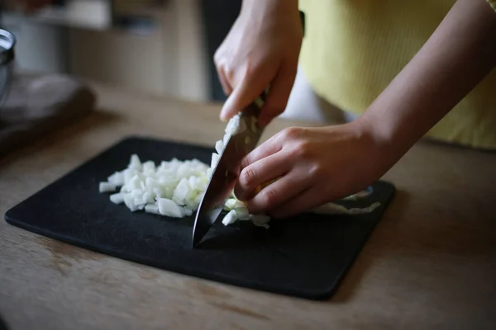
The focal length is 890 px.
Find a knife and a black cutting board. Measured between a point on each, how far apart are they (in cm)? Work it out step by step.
Knife: at (229, 166), depth: about 81.1 cm
Black cutting board: at (220, 252), depth: about 76.1 cm
Difference across the image: about 7.4 cm
Depth difference = 81.1 - 76.1 = 5.0 cm
Straight-line distance = sqrt(difference across the image^2 + depth difference^2) = sqrt(7.4^2 + 5.0^2) = 8.9 cm
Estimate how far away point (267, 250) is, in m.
0.765
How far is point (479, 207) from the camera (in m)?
0.860
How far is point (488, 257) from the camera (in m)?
0.768
